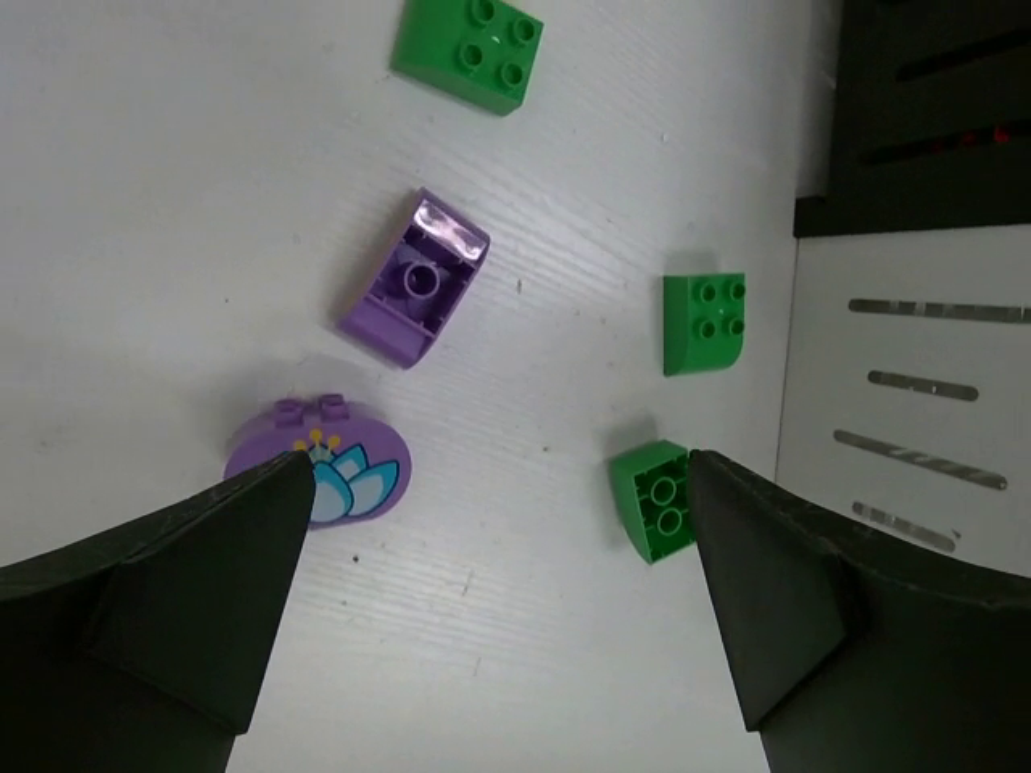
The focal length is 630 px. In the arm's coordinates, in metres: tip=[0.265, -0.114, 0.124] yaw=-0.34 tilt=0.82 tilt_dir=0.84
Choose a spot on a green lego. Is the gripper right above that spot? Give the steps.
Green lego: at (471, 49)
Going straight down, the gripper lands at: (398, 398)
Offset right in the picture ≈ 0.024 m
Offset up in the picture ≈ 0.127 m
Picture right, in the arm's axes = (cos(yaw), sin(yaw)) = (cos(-0.34), sin(-0.34)) = (0.943, -0.333)
Picture up, in the arm's axes = (-sin(yaw), cos(yaw)) = (0.333, 0.943)
Move = offset right · picture right + offset up · picture up = 0.024 · (0.943, -0.333) + 0.127 · (0.333, 0.943) = (0.065, 0.112) m
New position = tip + move = (0.265, -0.114) + (0.065, 0.112) = (0.330, -0.002) m
Length of the move = √(0.065² + 0.112²) = 0.129 m
Lined up (within 0.02 m)? 0.129 ≥ 0.02, so no
